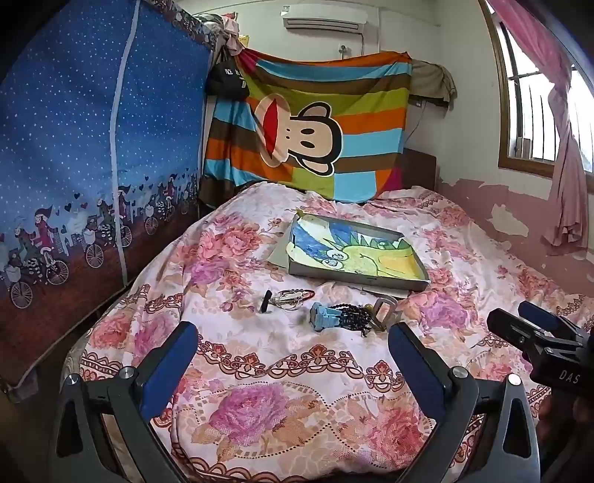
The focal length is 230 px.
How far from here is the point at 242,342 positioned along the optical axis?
0.321 metres

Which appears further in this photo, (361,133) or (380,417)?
(361,133)

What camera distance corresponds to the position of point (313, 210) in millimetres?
783

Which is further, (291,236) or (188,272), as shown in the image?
(291,236)

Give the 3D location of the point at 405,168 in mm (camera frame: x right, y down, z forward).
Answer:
(961, -779, 1687)

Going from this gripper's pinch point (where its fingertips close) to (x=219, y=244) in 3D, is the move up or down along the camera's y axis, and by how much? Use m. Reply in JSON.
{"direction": "up", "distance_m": 0.073}

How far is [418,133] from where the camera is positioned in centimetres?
165.6

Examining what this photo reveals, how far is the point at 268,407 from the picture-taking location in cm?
20.1

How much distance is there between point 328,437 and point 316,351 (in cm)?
12.4

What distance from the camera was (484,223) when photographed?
112.0 cm

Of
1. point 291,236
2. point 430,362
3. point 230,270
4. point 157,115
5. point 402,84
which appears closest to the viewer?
point 430,362

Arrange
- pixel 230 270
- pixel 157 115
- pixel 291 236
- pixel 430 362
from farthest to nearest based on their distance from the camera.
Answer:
pixel 157 115
pixel 291 236
pixel 230 270
pixel 430 362

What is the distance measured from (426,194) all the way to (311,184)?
902 mm

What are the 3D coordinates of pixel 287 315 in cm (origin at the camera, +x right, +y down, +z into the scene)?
(-1.1, 9.7, 38.3)

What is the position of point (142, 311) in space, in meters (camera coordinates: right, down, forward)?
(-0.242, 0.083, 0.301)

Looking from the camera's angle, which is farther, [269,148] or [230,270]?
[269,148]

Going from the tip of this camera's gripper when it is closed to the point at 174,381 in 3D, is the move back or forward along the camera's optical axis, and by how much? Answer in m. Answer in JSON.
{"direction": "back", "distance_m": 0.055}

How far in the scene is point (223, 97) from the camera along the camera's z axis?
131.2cm

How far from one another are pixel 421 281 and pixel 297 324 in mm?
314

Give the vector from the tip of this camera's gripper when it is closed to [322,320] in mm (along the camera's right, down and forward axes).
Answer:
(46, 64, 228)

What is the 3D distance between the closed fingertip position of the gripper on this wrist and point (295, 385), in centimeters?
14.3

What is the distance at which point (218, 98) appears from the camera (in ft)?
4.288

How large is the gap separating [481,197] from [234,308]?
1.694 metres

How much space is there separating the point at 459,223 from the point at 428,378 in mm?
1439

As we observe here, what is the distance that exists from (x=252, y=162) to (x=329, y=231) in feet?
3.390

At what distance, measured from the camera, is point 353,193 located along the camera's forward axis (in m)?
1.425

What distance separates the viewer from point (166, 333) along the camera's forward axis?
26.0cm
